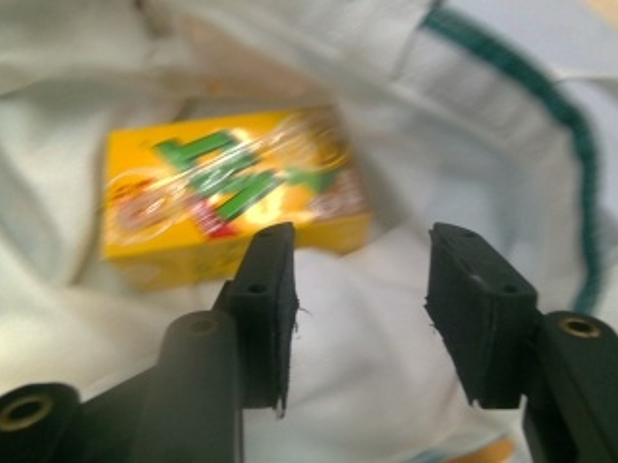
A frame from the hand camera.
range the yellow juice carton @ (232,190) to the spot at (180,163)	0.03 meters
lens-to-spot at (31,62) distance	0.20 meters
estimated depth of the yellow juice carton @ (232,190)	0.17 meters
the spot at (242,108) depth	0.24 meters
